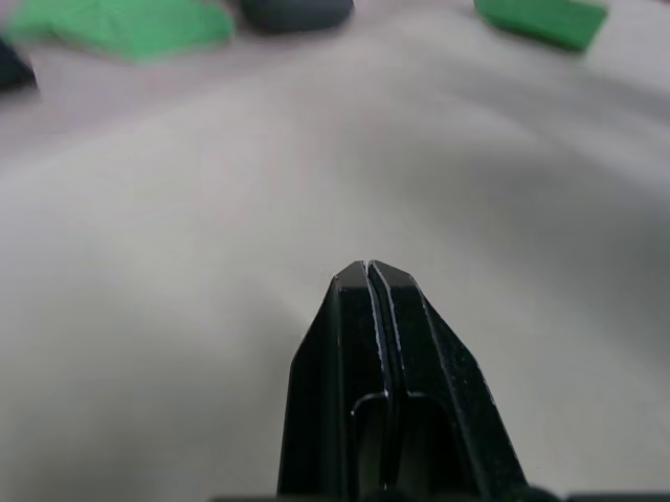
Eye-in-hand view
Q1. Check which of pixel (58, 29) and pixel (31, 72) is farther from the camera. Return JSON.
A1. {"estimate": "pixel (58, 29)"}

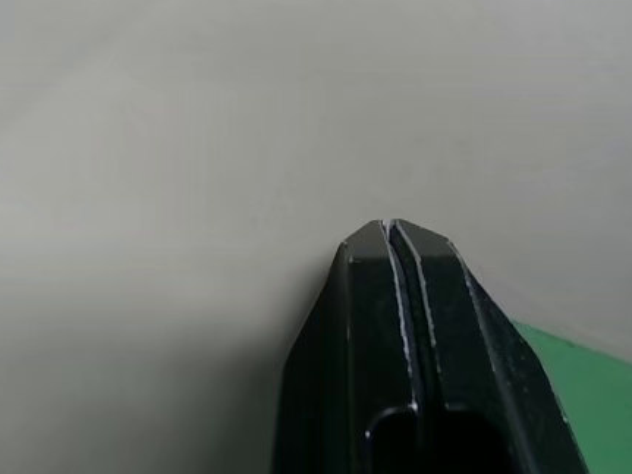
Q2. Check which of pixel (96, 341) and pixel (191, 6) is farther from the camera. Return JSON.
A2. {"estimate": "pixel (191, 6)"}

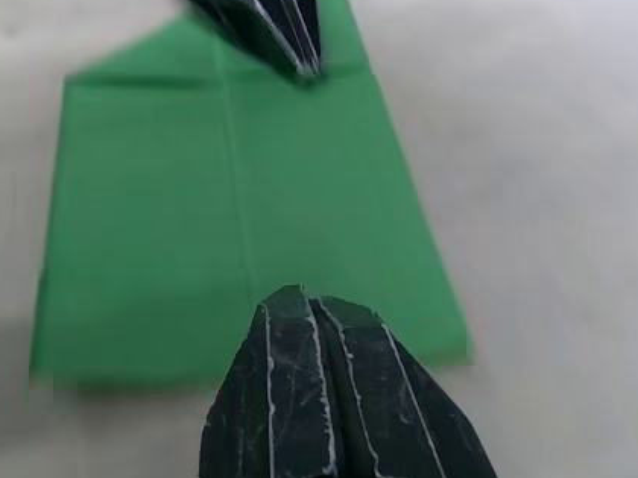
Q3. Check which of pixel (615, 125) and pixel (9, 131) is farther from the camera. Return JSON.
A3. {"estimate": "pixel (615, 125)"}

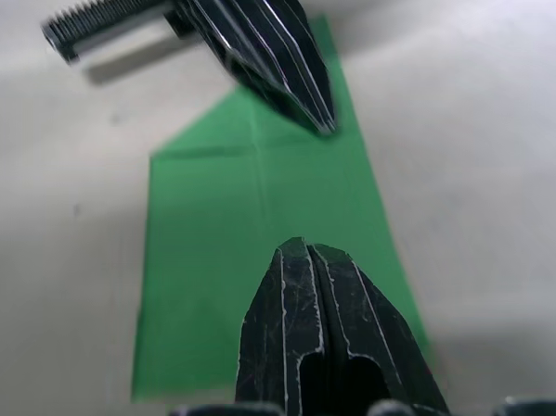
Q4. Check which of pixel (450, 251) and pixel (368, 44) is farther from the camera. Return JSON.
A4. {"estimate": "pixel (368, 44)"}

